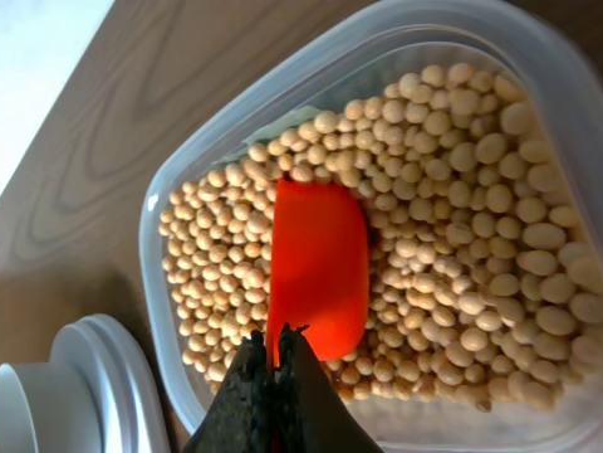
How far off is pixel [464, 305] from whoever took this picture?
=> 4.5 inches.
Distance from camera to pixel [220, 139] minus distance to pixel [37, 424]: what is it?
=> -4.3 inches.
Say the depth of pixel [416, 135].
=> 4.7 inches.
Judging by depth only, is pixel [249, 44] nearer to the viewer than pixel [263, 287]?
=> No.
